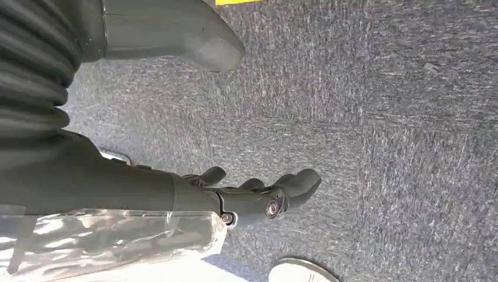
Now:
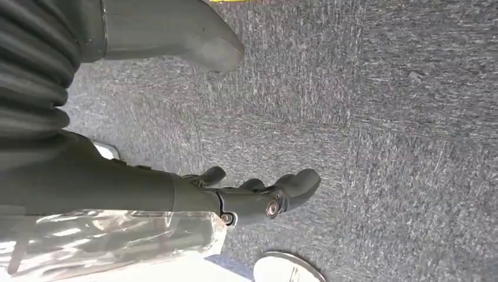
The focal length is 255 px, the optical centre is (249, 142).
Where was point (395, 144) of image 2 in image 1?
[412, 141]
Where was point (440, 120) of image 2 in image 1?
[460, 113]
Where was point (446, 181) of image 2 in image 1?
[471, 178]
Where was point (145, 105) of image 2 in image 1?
[156, 112]
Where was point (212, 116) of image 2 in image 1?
[222, 120]
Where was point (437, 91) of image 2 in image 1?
[455, 82]
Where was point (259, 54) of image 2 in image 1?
[266, 55]
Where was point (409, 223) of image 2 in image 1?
[431, 224]
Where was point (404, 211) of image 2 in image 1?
[425, 211]
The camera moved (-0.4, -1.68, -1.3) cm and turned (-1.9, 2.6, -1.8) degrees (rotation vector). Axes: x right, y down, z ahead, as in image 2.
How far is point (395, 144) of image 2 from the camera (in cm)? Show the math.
Same point in image 1: (412, 141)
Lens distortion: small
Corrected for the turn = (412, 141) rotated by (1.9, -2.6, 1.8) degrees = (396, 137)
Shift in y = 137 - 144 = -7 px, too small to triangulate
Depth: about 62.0 cm
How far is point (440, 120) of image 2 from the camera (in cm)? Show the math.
Same point in image 1: (460, 113)
Lens distortion: small
Corrected for the turn = (460, 113) rotated by (1.9, -2.6, 1.8) degrees = (443, 112)
Shift in y = 112 - 120 = -8 px, too small to triangulate
Depth: about 55.6 cm
